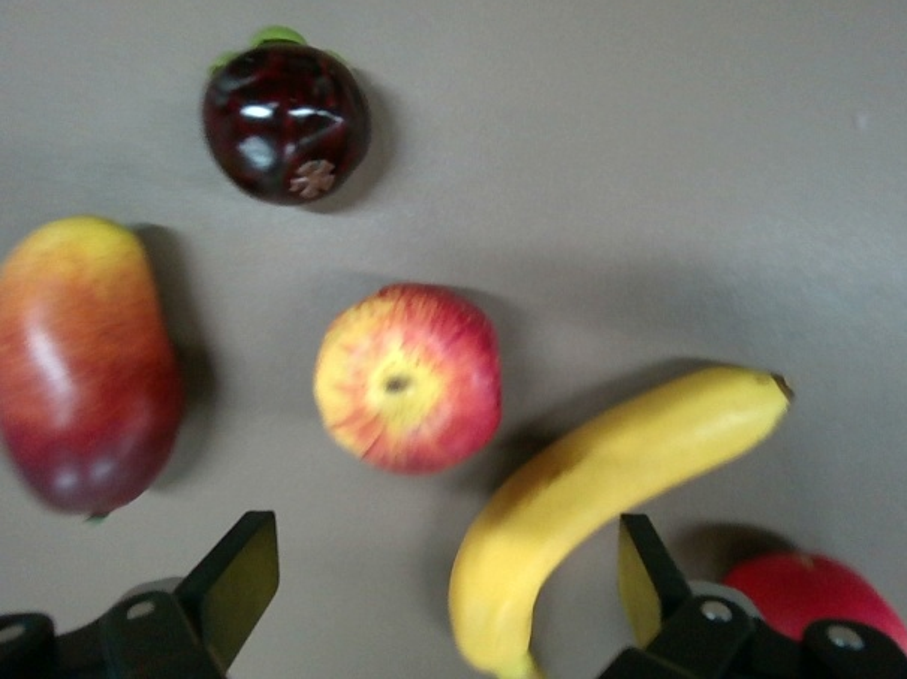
If I wanted my jaws lined up with the apple, how far would I slide sideways?
Left 0.6 in.
I need the approach-axis distance from the fingertips to the apple.
1.7 in.
whats the distance gripper tips -> the red-and-yellow mango
6.0 in.
Vertically, in the gripper's view, how far is the apple from the jaws' center line?
Up 1.6 in.
